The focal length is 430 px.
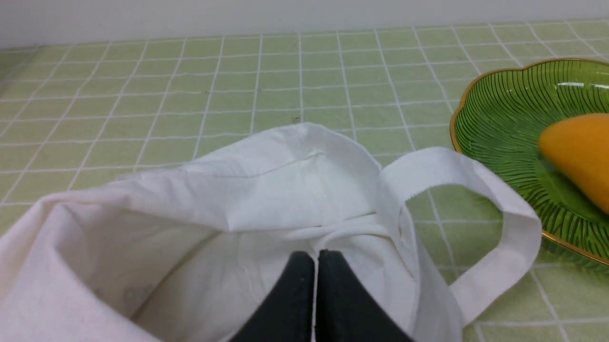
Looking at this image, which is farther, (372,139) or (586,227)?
(372,139)

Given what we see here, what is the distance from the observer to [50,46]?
54.4 cm

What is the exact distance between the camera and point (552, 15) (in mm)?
532

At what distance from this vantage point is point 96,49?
0.530m

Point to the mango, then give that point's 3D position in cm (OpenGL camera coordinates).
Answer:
(578, 151), at (18.2, 1.6, -28.9)

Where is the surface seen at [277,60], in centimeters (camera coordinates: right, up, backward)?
(-3.4, 13.2, -49.0)

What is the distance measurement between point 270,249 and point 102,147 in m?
0.203

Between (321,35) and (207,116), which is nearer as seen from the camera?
(207,116)

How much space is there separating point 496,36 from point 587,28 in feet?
0.376

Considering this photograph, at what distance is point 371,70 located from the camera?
1.526 feet

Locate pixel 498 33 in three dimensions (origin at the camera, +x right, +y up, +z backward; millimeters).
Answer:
(230, 171, -517)

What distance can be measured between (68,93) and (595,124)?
478mm

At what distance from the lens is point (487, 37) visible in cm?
51.0

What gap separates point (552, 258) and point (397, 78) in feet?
0.797

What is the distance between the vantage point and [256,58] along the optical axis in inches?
19.54

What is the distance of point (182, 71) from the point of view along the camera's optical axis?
47.9 centimetres

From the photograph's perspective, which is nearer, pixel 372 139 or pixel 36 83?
pixel 372 139

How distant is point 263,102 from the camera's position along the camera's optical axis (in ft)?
1.398
